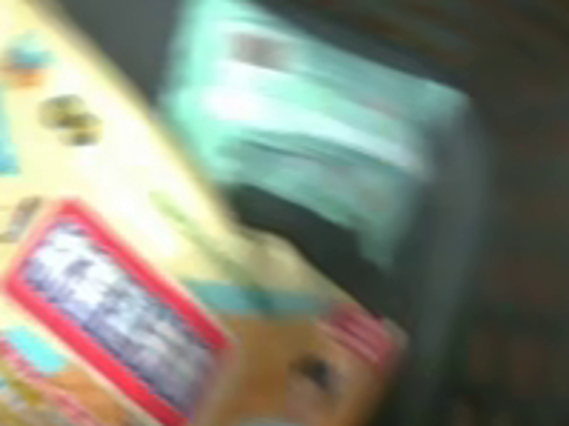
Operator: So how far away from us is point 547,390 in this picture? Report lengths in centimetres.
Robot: The camera is 37 cm from point 547,390.
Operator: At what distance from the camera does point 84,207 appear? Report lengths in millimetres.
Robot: The depth is 311 mm.
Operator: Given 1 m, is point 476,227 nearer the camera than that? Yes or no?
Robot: Yes.
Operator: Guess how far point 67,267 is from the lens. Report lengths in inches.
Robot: About 12 in.
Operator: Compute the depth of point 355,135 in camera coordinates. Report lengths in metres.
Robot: 0.37 m, roughly.
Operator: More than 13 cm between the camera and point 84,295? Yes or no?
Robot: Yes.
